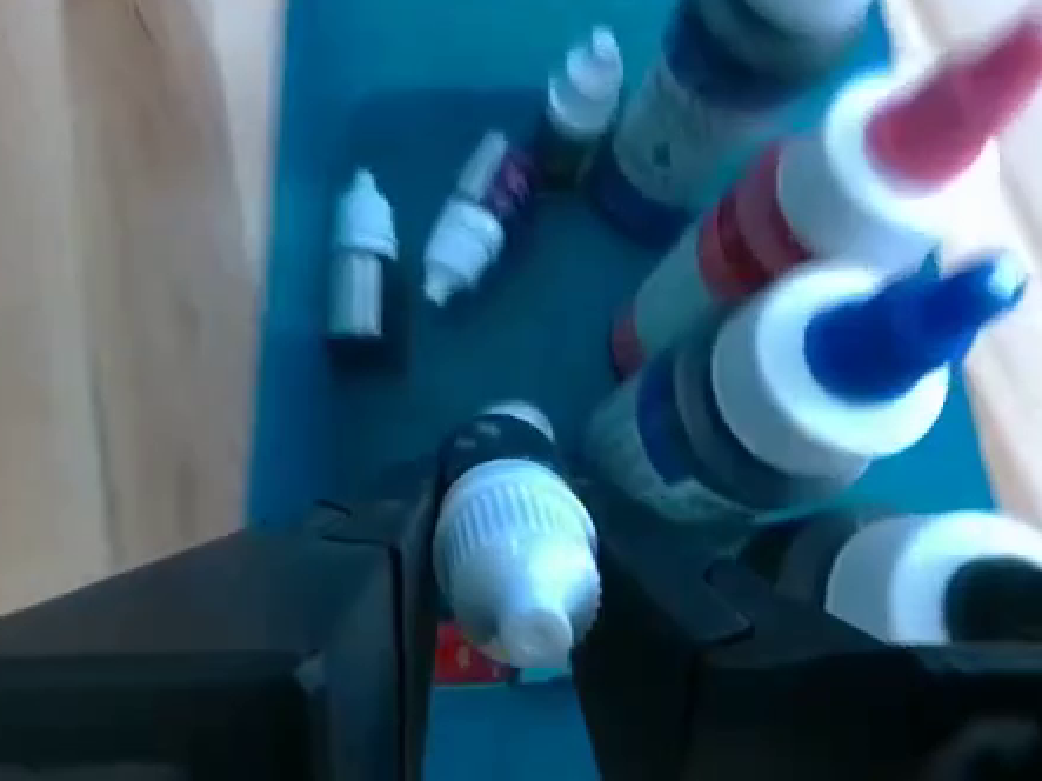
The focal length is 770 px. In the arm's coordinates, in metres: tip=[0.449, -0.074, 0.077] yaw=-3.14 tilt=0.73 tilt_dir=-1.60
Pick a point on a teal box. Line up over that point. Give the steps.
Teal box: at (368, 76)
Going straight down, the gripper lands at: (504, 491)
Error right in the image ~ -0.027 m
Error up in the image ~ 0.136 m
Image right, in the arm's axes = (cos(yaw), sin(yaw)) = (cos(-3.14), sin(-3.14)) = (-1.000, -0.002)
Image up, in the arm's axes = (-sin(yaw), cos(yaw)) = (0.002, -1.000)
Move = error right * image right + error up * image up = -0.027 * (-1.000, -0.002) + 0.136 * (0.002, -1.000) = (0.027, -0.136) m
New position = tip + move = (0.449, -0.074) + (0.027, -0.136) = (0.476, -0.210) m
Length of the move = sqrt(0.027**2 + (-0.136)**2) = 0.139 m
Already lined up (within 0.02 m)? 0.139 >= 0.02, so no
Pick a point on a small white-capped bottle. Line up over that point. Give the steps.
Small white-capped bottle: at (513, 539)
Going straight down, the gripper lands at: (504, 491)
Error right in the image ~ -0.003 m
Error up in the image ~ -0.011 m
Image right, in the arm's axes = (cos(yaw), sin(yaw)) = (cos(-3.14), sin(-3.14)) = (-1.000, -0.002)
Image up, in the arm's axes = (-sin(yaw), cos(yaw)) = (0.002, -1.000)
Move = error right * image right + error up * image up = -0.003 * (-1.000, -0.002) + (-0.011) * (0.002, -1.000) = (0.003, 0.011) m
New position = tip + move = (0.449, -0.074) + (0.003, 0.011) = (0.452, -0.063) m
Length of the move = sqrt(0.003**2 + 0.011**2) = 0.011 m
Already lined up (within 0.02 m)? 0.011 < 0.02, so yes
